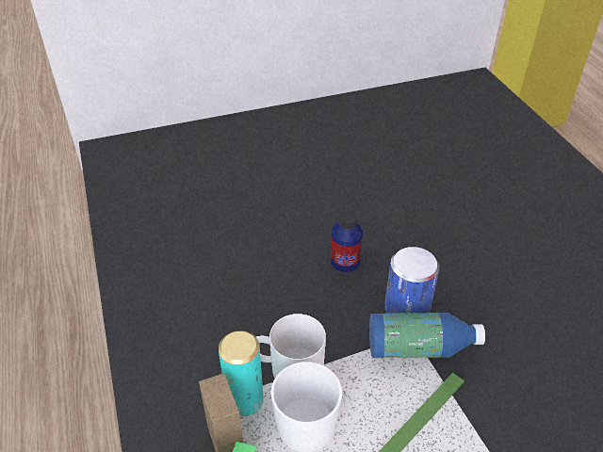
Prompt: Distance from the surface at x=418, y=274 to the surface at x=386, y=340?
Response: 11 cm.

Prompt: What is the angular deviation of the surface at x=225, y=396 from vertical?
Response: 90°.

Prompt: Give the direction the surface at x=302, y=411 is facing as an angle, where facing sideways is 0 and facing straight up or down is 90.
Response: 90°.

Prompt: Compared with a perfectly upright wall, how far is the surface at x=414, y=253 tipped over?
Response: 90°.

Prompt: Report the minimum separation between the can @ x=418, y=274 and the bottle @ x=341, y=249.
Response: 8 cm.

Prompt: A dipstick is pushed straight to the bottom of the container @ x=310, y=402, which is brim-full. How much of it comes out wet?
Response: 8 cm.

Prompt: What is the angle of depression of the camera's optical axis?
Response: 43°.

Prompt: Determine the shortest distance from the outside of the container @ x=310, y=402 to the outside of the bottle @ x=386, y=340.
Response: 9 cm.

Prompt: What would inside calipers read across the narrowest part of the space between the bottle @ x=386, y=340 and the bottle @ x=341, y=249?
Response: 13 cm.

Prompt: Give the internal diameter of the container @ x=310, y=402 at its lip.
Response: 9 cm.

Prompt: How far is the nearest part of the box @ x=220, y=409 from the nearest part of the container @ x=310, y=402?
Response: 5 cm.

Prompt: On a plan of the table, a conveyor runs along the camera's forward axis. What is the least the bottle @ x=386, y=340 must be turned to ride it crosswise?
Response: 1°.

